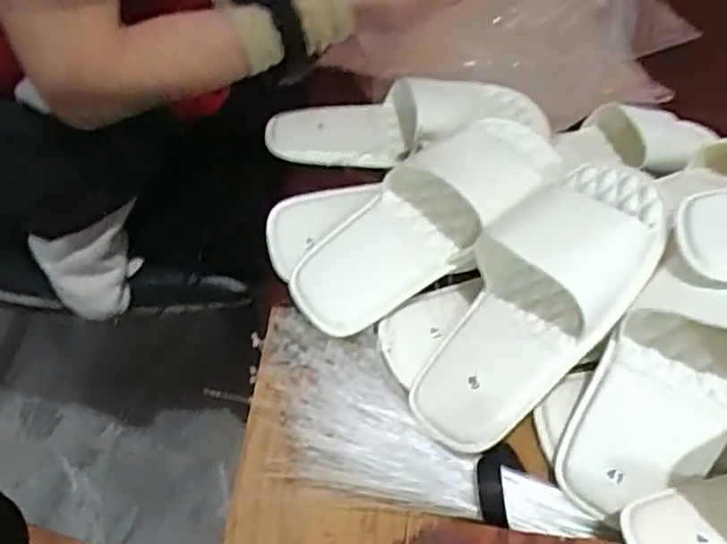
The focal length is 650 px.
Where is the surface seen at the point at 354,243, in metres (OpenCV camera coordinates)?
(-0.007, -0.023, 0.519)

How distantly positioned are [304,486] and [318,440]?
3.1 cm

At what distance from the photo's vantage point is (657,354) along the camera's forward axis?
0.427m

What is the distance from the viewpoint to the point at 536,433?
1.487ft

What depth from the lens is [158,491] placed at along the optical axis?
3.537 feet

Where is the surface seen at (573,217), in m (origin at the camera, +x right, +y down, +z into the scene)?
(0.147, -0.038, 0.453)

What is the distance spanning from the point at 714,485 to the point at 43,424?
1.064 metres

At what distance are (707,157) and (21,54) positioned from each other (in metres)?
0.583

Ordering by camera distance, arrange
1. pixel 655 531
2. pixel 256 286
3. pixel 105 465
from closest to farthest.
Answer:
pixel 655 531, pixel 256 286, pixel 105 465

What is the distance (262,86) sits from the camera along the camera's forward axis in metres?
0.634

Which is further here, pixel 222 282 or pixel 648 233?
pixel 222 282

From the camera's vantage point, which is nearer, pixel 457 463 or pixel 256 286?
pixel 457 463

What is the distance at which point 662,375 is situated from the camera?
1.379ft

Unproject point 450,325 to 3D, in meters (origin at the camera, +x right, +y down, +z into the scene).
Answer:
(0.064, 0.039, 0.478)

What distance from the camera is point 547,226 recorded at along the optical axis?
466 millimetres

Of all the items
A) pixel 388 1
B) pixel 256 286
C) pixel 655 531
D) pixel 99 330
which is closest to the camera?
pixel 655 531

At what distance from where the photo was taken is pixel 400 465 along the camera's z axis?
1.355 feet

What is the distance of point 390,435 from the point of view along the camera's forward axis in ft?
1.390

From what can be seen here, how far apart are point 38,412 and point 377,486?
0.921 m

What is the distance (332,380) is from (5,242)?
478mm

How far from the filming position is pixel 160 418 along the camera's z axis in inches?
44.32

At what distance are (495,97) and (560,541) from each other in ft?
1.457

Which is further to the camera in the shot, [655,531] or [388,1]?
[388,1]
